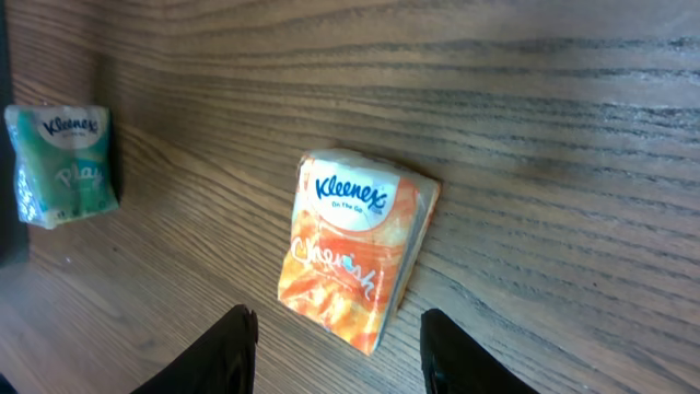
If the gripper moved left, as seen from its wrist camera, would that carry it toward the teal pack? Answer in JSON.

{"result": "yes"}

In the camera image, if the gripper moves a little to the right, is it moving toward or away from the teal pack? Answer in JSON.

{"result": "away from"}

